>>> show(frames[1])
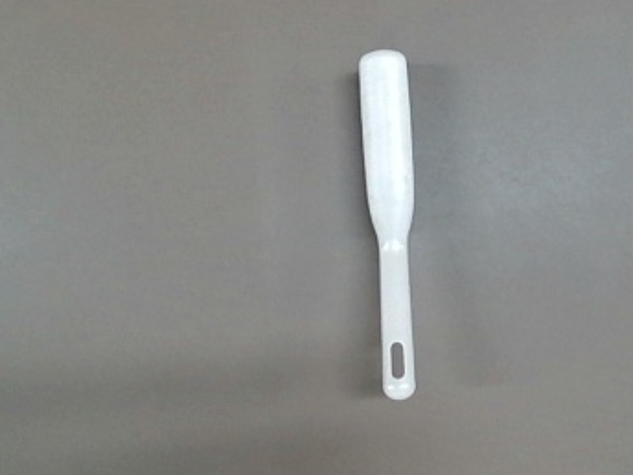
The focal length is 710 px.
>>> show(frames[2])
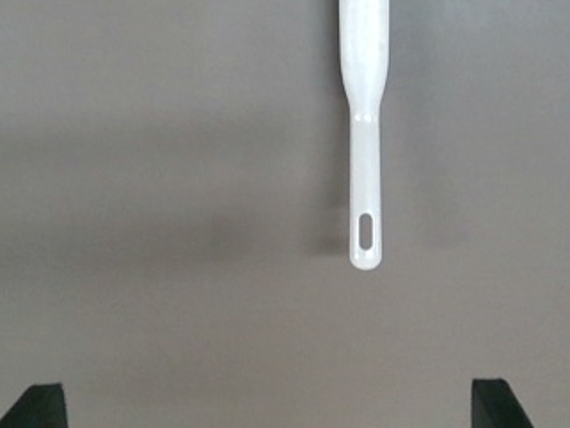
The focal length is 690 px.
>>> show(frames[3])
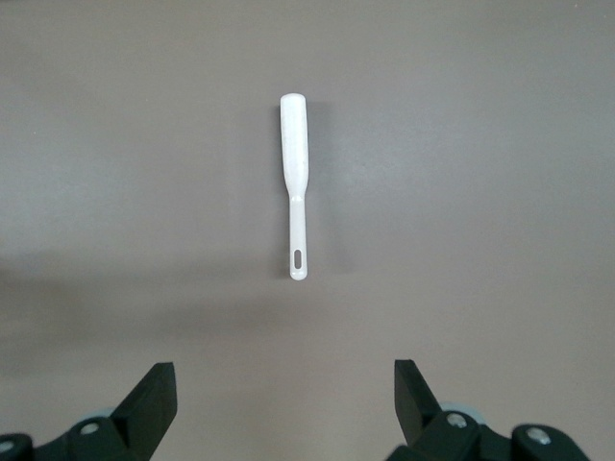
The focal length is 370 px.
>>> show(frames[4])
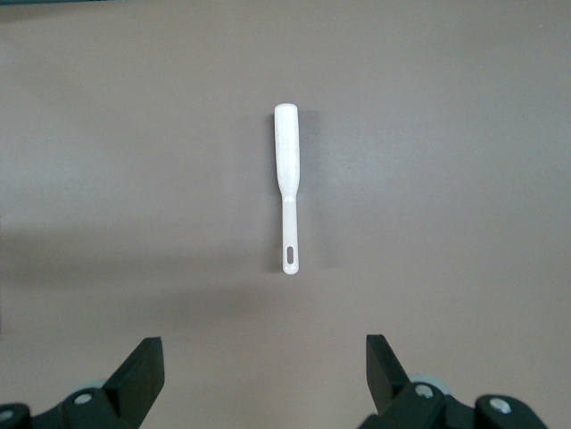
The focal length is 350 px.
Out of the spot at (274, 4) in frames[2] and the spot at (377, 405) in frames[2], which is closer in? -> The spot at (274, 4) in frames[2]
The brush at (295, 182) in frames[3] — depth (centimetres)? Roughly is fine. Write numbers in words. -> Fifty-six centimetres
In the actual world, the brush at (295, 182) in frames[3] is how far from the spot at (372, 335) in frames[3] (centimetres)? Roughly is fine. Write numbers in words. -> Twenty-nine centimetres
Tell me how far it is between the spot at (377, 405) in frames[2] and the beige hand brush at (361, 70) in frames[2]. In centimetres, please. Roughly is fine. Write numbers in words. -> Thirty-two centimetres
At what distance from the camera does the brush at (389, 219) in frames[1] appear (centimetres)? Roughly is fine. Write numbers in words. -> Fifty-seven centimetres
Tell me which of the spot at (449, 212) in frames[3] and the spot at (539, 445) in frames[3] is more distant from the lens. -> The spot at (449, 212) in frames[3]
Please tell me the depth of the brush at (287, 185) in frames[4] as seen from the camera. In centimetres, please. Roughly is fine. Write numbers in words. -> Fifty-seven centimetres
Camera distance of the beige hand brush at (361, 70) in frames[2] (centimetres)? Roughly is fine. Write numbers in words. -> Fifty-three centimetres
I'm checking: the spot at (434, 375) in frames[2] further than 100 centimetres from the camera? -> No
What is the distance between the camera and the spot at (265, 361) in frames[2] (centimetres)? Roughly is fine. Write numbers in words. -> Sixty-five centimetres
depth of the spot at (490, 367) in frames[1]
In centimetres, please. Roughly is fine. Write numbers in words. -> Sixty-one centimetres
